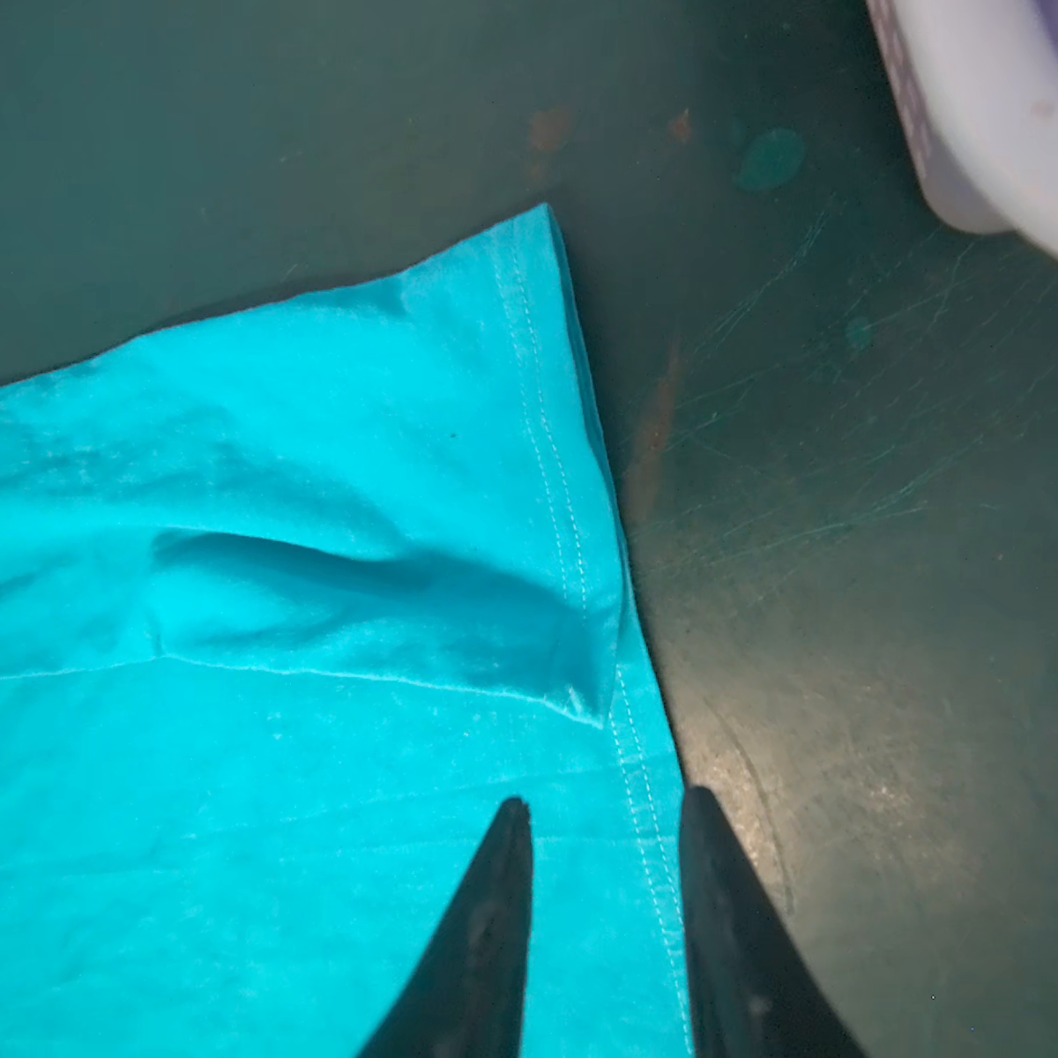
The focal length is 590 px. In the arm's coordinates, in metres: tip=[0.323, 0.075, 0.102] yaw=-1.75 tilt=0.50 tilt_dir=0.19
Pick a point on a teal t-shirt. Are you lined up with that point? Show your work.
Teal t-shirt: at (187, 619)
Where the gripper would land: (641, 669)
Error right in the image: about -0.153 m
Error up in the image: about 0.011 m
Image right, in the arm's axes = (cos(yaw), sin(yaw)) = (cos(-1.75), sin(-1.75)) = (-0.178, -0.984)
Image up, in the arm's axes = (-sin(yaw), cos(yaw)) = (0.984, -0.178)
Move = error right * image right + error up * image up = -0.153 * (-0.178, -0.984) + 0.011 * (0.984, -0.178) = (0.038, 0.149) m
New position = tip + move = (0.323, 0.075) + (0.038, 0.149) = (0.361, 0.224) m
Length of the move = sqrt(0.038^2 + 0.149^2) = 0.154 m
Lined up (within 0.02 m)? 0.154 >= 0.02, so no
